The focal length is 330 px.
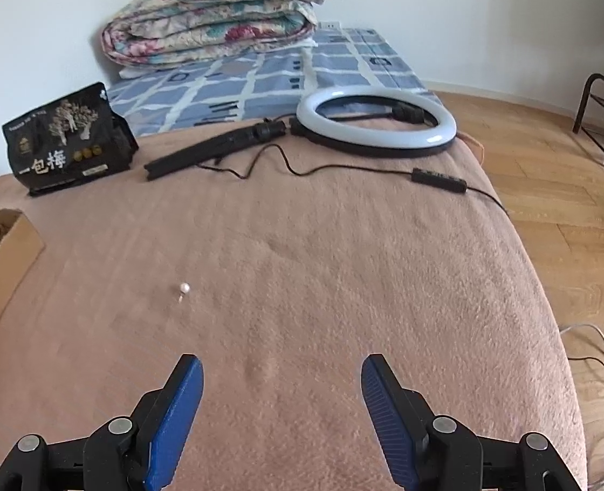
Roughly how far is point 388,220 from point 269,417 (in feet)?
0.731

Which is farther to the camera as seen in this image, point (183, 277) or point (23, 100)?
point (23, 100)

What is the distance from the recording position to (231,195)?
1.261 feet

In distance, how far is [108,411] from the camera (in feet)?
0.681

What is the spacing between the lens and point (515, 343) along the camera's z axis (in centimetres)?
22.6

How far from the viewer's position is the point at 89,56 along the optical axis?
84.2 cm

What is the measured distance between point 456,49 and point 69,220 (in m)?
1.653

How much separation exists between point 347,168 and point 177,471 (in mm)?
366

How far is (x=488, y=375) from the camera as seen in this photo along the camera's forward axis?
21.2 centimetres

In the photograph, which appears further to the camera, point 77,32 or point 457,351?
point 77,32

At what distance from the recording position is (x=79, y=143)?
417 mm

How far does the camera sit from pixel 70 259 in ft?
1.095

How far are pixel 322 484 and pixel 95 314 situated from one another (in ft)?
0.841

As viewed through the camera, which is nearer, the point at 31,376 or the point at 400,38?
the point at 31,376

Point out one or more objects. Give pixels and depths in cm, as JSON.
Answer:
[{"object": "lone pearl", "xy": [184, 287], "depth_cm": 28.6}, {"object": "black bag", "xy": [71, 143], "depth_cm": 41.5}]

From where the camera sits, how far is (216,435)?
0.198 meters

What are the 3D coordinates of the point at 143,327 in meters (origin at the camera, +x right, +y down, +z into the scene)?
(-0.139, 0.071, 0.262)

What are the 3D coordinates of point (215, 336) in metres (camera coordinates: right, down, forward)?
(-0.069, 0.073, 0.254)
